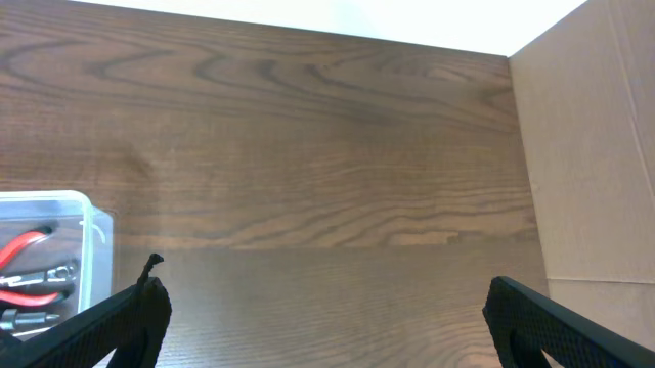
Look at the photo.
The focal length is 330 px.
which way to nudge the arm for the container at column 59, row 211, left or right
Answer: My answer: left.
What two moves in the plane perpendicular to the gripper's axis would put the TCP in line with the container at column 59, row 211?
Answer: It's 30.8 centimeters left and 11.7 centimeters down in the gripper's frame.
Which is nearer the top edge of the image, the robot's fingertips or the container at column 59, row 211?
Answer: The container at column 59, row 211 is nearer the top of the image than the robot's fingertips.
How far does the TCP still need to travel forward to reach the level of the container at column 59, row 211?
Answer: Looks like 25.8 centimeters.
